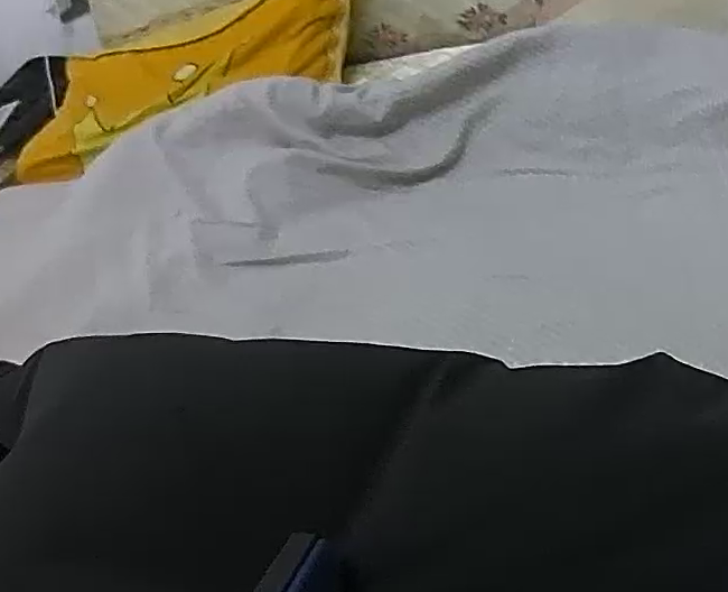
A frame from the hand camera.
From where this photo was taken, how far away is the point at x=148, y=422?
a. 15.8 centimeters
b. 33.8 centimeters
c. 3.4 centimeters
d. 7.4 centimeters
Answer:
a
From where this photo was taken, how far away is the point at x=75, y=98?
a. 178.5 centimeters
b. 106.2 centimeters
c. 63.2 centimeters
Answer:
b
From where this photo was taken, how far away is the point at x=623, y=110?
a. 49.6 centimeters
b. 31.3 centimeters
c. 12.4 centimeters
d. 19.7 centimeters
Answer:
a
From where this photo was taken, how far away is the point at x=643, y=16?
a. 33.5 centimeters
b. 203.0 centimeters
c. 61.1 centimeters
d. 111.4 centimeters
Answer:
c
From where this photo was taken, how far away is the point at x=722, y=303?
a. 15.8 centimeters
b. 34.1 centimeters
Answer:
b
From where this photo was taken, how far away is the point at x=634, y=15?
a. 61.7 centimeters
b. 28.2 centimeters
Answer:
a
